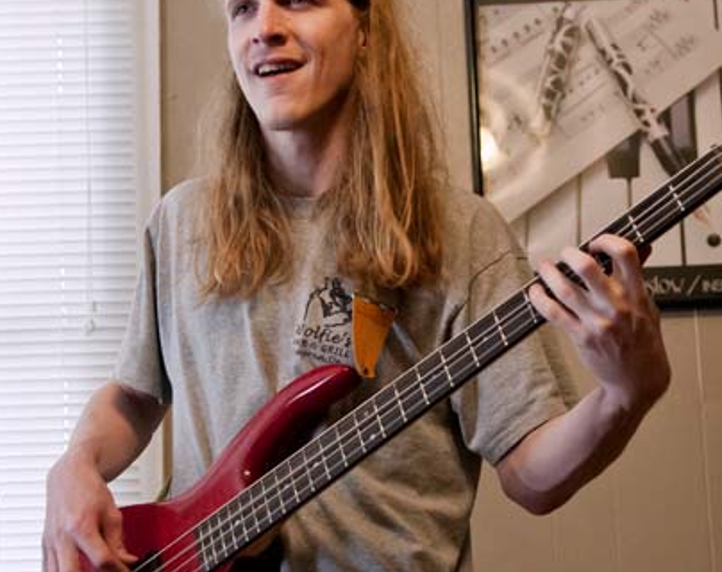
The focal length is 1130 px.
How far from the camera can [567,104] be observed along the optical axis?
2.01 m

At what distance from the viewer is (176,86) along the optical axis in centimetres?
208

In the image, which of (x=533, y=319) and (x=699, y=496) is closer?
(x=533, y=319)

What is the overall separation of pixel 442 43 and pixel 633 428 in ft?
3.63

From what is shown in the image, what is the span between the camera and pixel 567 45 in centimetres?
202

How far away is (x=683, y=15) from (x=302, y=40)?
37.4 inches

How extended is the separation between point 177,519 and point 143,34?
45.3 inches

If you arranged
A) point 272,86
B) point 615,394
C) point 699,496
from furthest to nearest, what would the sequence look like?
1. point 699,496
2. point 272,86
3. point 615,394

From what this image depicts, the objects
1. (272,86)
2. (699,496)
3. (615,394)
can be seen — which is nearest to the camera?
(615,394)

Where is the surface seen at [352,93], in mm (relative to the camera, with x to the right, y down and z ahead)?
(-10, -233, 1391)

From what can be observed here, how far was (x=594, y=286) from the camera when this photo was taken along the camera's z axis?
1017 millimetres

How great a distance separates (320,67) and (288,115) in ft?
0.24

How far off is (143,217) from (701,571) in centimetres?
115

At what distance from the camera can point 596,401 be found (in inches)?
43.2

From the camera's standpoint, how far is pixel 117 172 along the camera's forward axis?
2.11 m

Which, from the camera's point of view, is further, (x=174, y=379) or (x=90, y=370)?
(x=90, y=370)

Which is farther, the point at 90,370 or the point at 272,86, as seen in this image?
the point at 90,370

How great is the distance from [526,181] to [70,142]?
843 millimetres

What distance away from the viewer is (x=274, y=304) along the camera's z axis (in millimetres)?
1275

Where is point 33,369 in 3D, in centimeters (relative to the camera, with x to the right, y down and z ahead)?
(-60, 15, 206)

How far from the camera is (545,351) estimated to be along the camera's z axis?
1.25 meters

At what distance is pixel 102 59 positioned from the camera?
84.2 inches

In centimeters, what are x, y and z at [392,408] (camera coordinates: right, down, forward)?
(3, 12, 113)
